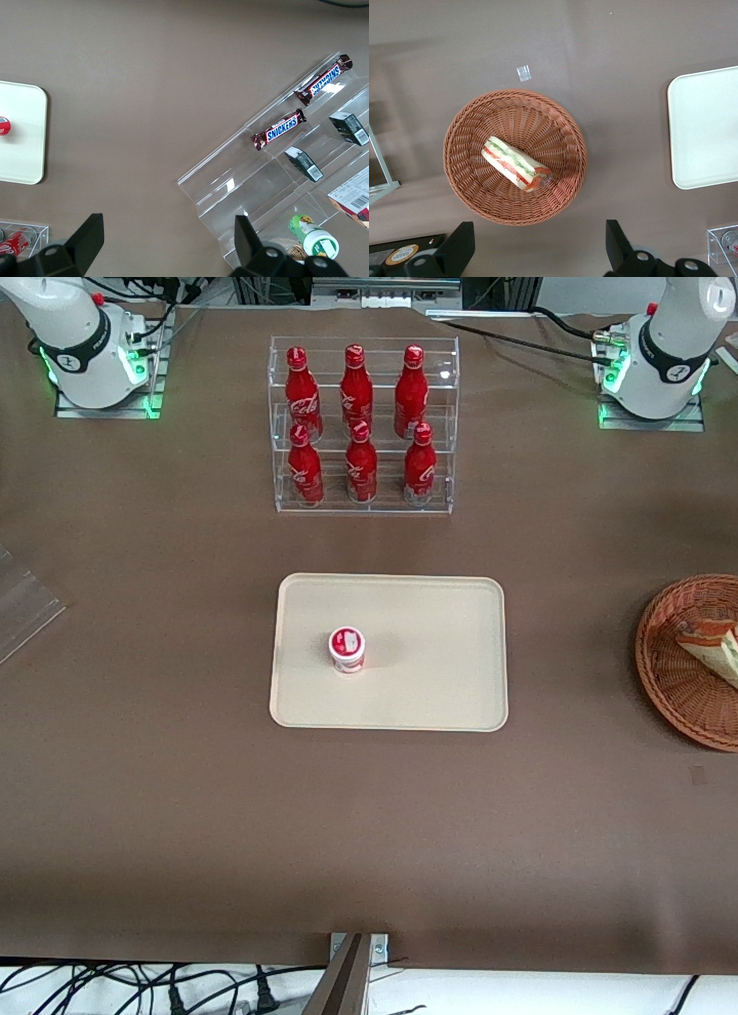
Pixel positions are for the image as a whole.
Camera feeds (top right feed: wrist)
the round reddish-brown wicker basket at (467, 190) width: 297 mm
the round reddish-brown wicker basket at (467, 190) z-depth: 490 mm
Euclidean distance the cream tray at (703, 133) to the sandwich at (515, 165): 424 mm
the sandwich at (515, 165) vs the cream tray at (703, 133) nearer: The sandwich
